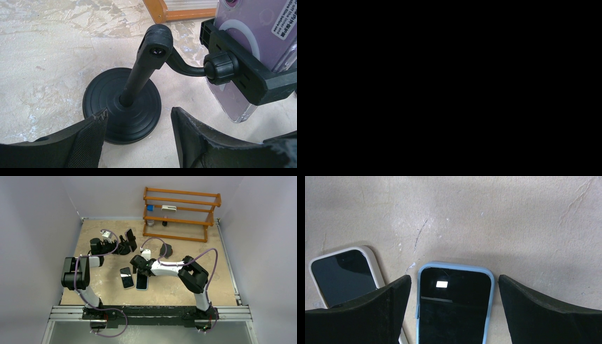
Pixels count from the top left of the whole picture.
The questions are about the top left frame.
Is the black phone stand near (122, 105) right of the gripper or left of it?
Left
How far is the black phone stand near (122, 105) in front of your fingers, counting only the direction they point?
3.5 centimetres
